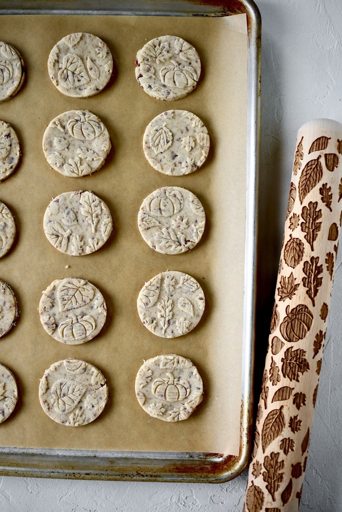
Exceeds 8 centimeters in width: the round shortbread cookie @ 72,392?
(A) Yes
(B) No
B
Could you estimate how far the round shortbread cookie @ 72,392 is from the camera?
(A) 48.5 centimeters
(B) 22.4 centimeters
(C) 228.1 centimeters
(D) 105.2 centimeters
A
